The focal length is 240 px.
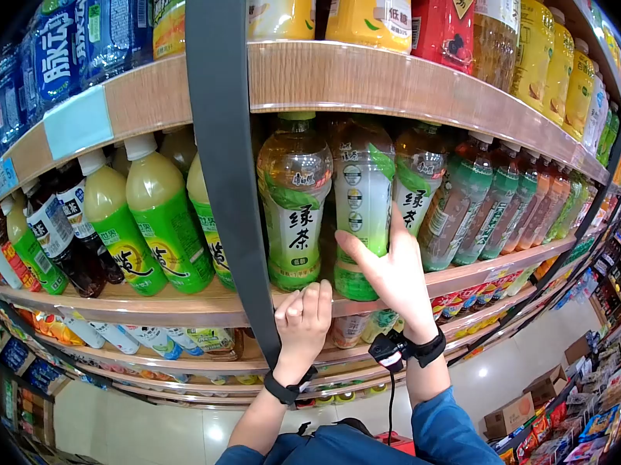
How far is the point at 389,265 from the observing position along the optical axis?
21.6cm

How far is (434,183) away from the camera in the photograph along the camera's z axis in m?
0.228

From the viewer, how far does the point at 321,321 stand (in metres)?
0.258

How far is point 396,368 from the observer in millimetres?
266

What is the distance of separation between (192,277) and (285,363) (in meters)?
0.165

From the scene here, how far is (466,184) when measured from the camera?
216 millimetres

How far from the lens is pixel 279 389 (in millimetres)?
272

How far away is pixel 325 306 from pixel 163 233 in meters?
0.188

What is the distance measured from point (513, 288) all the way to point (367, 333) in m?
0.506

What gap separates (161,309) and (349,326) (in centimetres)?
30.2

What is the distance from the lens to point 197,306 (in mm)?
249

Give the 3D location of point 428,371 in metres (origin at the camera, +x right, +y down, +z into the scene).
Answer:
(0.154, 0.181, 0.245)

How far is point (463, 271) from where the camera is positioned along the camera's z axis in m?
0.308

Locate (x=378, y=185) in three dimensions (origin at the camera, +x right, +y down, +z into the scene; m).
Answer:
(0.063, -0.044, 0.213)

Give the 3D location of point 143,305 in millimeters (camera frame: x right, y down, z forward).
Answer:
(-217, 93, 243)

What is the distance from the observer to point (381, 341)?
25.1 centimetres

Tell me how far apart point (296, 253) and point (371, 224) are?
0.266 ft

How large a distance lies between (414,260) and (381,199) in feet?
0.235
